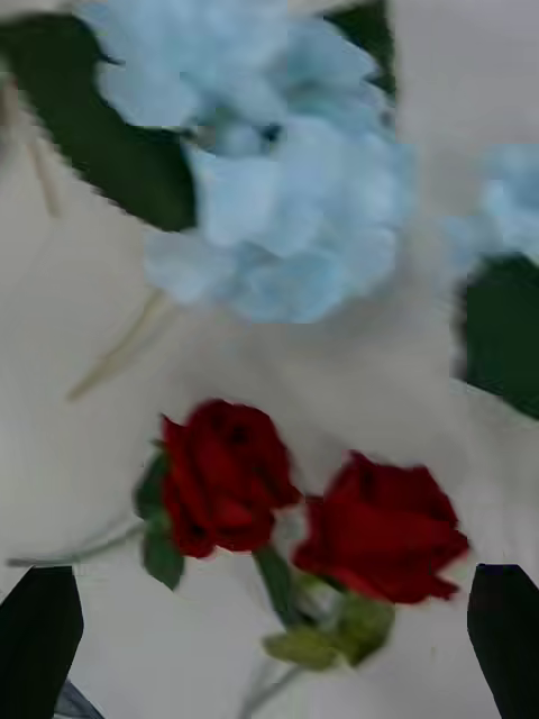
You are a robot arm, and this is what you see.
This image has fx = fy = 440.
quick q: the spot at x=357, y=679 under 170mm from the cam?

no

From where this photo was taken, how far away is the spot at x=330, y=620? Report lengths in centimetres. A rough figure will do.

approx. 28cm

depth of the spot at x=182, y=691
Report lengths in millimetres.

approx. 345mm

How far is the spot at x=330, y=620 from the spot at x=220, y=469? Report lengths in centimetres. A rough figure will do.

approx. 14cm

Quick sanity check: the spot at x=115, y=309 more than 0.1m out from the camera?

yes

